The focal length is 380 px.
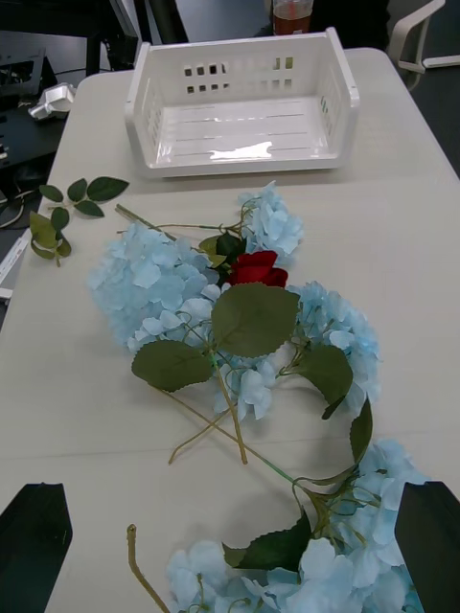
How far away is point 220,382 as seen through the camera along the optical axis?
0.424 meters

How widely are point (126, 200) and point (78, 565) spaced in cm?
52.9

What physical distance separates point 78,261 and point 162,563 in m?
0.427

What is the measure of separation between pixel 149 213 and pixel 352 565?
1.803 ft

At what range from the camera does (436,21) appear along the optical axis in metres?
2.433

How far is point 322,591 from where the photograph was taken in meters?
0.287

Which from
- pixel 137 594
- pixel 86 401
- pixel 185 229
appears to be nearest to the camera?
pixel 137 594

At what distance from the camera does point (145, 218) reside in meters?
0.630

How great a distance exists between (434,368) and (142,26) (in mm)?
1183

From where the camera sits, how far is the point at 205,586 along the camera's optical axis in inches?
14.01

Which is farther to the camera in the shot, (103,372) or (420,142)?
(420,142)

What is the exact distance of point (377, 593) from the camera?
301mm

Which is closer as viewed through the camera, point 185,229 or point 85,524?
point 85,524

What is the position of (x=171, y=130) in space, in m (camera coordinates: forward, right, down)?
(0.743, -0.107, -0.352)

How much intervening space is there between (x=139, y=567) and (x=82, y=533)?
69 mm

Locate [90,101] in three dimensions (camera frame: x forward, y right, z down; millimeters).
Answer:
(849, -306, -471)

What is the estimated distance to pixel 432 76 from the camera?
213.5 cm

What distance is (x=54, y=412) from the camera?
0.460 meters

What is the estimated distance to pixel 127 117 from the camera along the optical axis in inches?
23.38

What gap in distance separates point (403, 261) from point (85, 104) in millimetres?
754

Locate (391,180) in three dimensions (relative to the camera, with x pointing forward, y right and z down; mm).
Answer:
(638, 284, -217)

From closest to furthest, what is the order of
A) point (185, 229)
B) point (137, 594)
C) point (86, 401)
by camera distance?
point (137, 594) < point (86, 401) < point (185, 229)

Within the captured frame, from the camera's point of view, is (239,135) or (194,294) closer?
(194,294)
